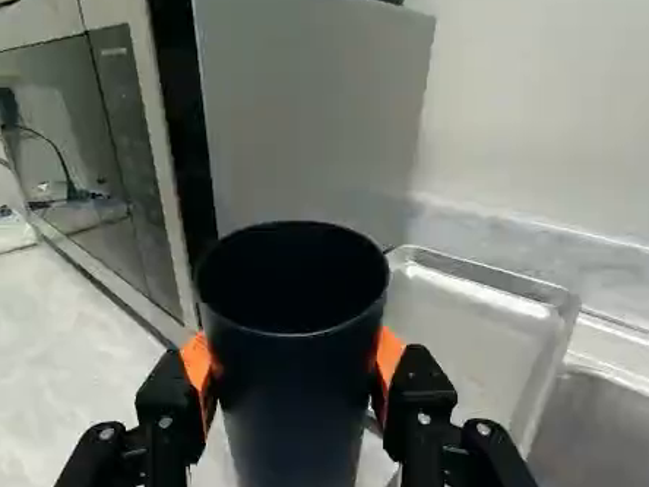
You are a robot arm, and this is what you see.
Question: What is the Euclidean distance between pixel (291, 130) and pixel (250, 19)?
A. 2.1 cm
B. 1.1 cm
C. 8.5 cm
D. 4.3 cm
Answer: C

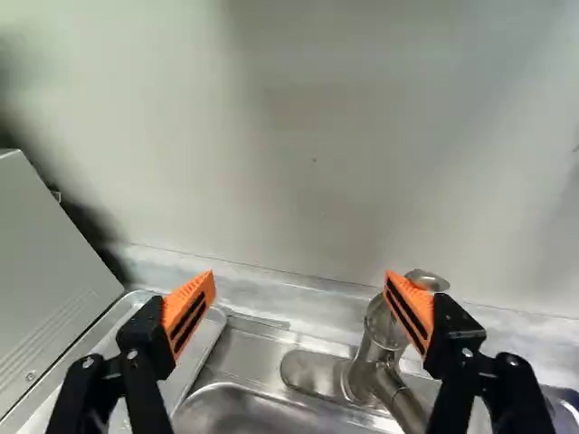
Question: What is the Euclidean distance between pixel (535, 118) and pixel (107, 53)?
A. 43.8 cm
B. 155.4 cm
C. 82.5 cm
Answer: A

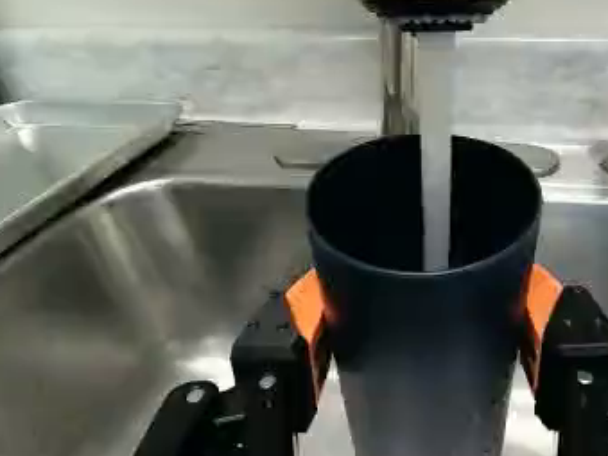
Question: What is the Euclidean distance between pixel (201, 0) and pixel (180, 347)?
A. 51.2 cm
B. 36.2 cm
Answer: B

